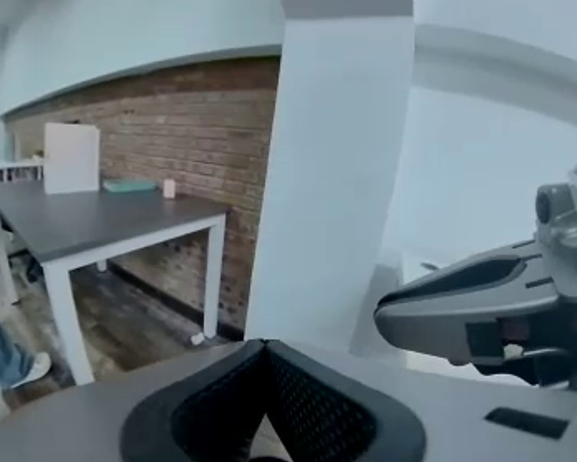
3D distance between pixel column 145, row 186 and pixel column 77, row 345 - 87.1 centimetres
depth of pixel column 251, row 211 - 112.3 centimetres
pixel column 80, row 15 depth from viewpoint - 114.0 centimetres
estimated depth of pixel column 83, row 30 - 114.8 centimetres
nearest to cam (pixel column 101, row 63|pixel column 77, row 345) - pixel column 77, row 345
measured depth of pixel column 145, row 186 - 118.8 centimetres
